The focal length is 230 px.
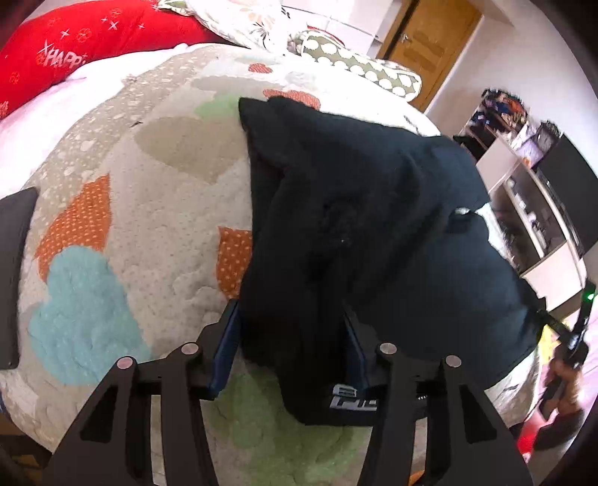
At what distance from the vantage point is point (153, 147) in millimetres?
173

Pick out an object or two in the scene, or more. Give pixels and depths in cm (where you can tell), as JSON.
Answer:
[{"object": "quilted bed cover", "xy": [150, 194], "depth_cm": 14.5}, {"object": "white logo", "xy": [353, 402]}]

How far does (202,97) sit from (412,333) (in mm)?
337

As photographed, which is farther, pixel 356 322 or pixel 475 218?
pixel 475 218

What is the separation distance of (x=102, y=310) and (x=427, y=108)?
11.729 ft

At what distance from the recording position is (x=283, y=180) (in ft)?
0.552

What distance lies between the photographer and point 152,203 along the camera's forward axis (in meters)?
0.142

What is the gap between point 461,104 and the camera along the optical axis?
1.781 meters

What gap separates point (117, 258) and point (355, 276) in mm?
148

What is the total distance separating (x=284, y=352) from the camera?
0.105m

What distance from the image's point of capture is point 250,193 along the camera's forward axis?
0.172 metres

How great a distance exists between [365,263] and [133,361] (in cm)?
13.9

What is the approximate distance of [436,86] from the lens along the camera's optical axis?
2034 millimetres

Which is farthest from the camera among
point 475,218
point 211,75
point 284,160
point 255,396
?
point 211,75

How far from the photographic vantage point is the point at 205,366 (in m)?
0.069

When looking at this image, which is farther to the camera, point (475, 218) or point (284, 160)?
point (475, 218)

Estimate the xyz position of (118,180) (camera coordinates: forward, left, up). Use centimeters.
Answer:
(14.4, 13.6, 5.2)

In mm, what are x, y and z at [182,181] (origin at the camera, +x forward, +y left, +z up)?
(161, 81, 49)
